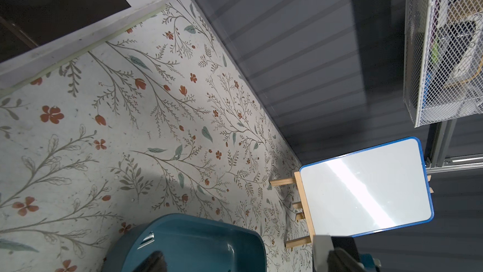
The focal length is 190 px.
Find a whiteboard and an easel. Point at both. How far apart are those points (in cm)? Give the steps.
Whiteboard: pixel (366, 189), depth ~ 47.5 cm
Easel: pixel (302, 205), depth ~ 48.5 cm
Gap in the image plane ~ 16.7 cm
Depth gap = 48.5 - 47.5 = 1.0 cm
Total distance = sqrt(gap in the image plane**2 + depth gap**2) = sqrt(16.7**2 + 1.0**2) = 16.7 cm
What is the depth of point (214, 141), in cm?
36.1
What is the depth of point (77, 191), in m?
0.182
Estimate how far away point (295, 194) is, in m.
0.673
